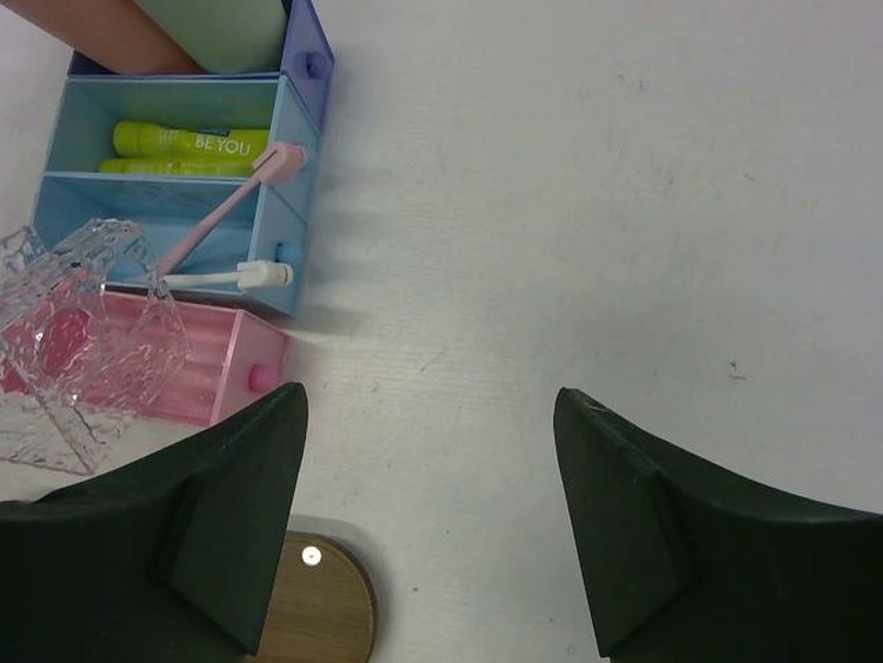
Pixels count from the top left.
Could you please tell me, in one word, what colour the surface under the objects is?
White

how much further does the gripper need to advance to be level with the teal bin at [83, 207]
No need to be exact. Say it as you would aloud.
Two hundred forty-four millimetres

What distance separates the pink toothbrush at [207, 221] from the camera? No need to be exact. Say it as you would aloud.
Three hundred fifty-nine millimetres

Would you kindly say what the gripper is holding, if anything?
The gripper is not holding anything.

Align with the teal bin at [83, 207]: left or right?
Left

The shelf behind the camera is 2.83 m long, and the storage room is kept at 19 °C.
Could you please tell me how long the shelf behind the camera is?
2.83 m long

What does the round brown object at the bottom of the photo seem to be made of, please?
It seems to be made of wood.

